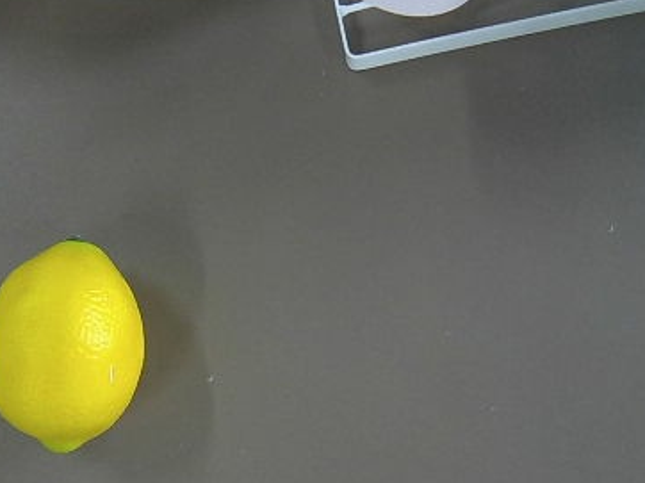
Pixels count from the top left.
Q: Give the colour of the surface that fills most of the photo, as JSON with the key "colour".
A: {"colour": "grey"}
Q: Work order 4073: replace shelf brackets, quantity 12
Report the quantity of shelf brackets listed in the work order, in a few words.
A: 12 shelf brackets
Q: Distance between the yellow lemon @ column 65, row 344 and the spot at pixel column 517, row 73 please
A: 24.5 cm
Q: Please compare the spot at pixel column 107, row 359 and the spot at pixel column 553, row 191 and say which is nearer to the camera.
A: the spot at pixel column 107, row 359
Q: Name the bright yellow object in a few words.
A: A lemon
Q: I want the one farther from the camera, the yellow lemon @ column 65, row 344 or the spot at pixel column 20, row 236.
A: the spot at pixel column 20, row 236
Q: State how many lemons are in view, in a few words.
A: One lemon
